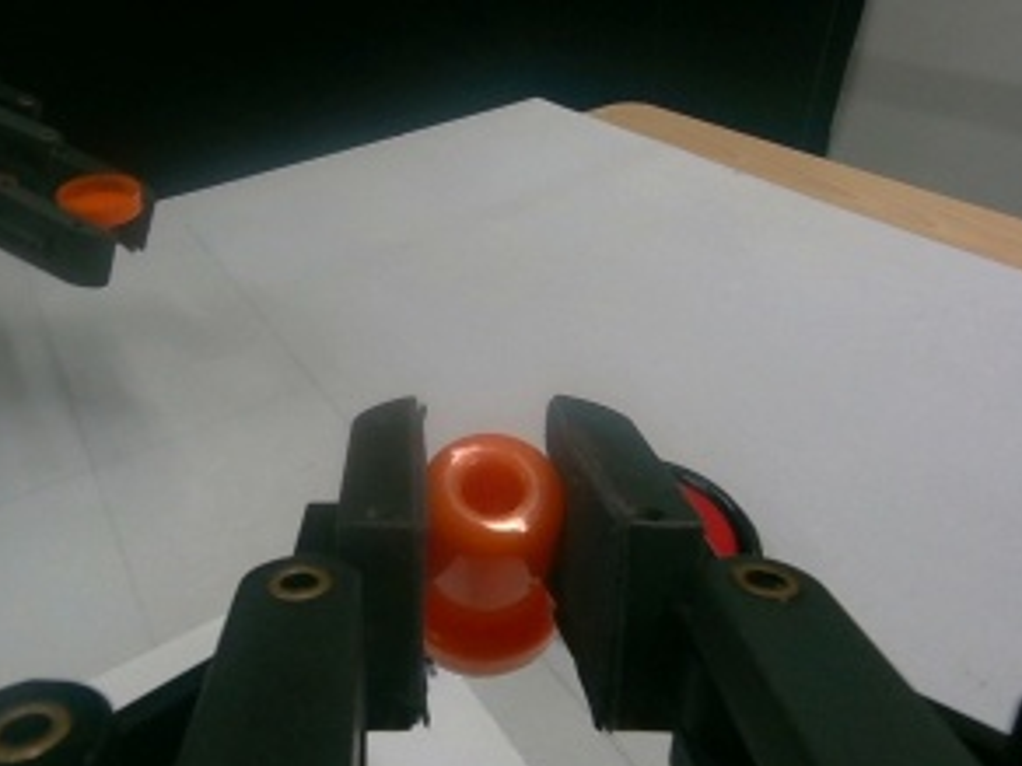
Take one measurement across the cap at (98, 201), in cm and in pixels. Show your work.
Actual size ≈ 2.8 cm
Edges: (57, 201), (145, 201)
Size in pixels = 145 - 57 = 88 px
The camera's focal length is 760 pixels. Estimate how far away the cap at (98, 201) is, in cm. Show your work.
Distance from the camera = focal length × actual size / size in pixels = 760 × 2.8 / 88 = 24.2 cm
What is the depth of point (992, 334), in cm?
30.5
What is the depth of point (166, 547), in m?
0.251
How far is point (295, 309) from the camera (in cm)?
36.5
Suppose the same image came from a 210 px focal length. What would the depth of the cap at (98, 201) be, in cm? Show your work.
Distance from the camera = focal length × actual size / size in pixels = 210 × 2.8 / 88 = 6.7 cm
